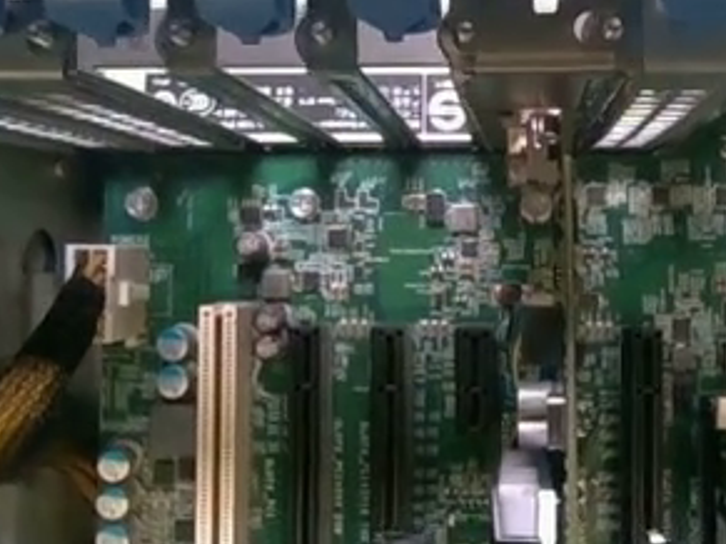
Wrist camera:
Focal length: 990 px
depth reading for the spot at pixel <128, 163>: 25.6 cm
the spot at pixel <375, 358> observed depth: 24.5 cm
3D distance between the spot at pixel <375, 358> and the spot at pixel <597, 11>: 13.2 cm
sensor-to-spot at pixel <714, 430> distance: 23.5 cm
depth reading for the spot at pixel <694, 263>: 23.7 cm
lens-to-spot at pixel <507, 98> distance: 16.0 cm
